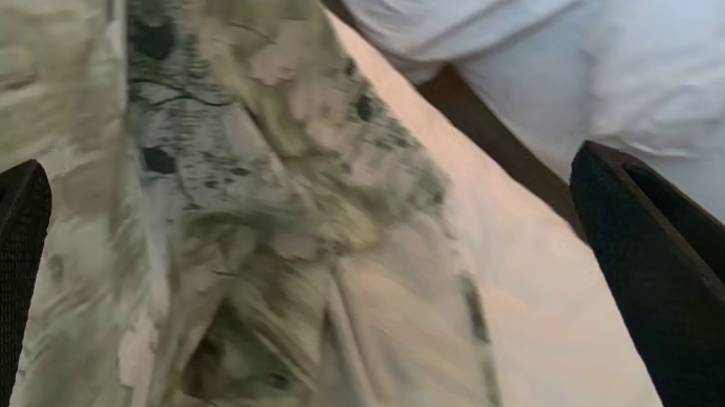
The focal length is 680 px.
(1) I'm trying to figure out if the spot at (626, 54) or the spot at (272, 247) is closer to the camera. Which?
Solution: the spot at (272, 247)
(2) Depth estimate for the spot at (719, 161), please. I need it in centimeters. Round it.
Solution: around 93cm
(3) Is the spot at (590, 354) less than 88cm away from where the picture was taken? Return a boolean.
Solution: true
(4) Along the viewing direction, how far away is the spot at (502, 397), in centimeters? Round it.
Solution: around 41cm
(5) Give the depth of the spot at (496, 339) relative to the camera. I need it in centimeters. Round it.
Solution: around 44cm
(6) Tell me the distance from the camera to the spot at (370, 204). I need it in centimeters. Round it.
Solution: around 45cm
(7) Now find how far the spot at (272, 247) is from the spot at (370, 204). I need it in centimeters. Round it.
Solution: around 11cm
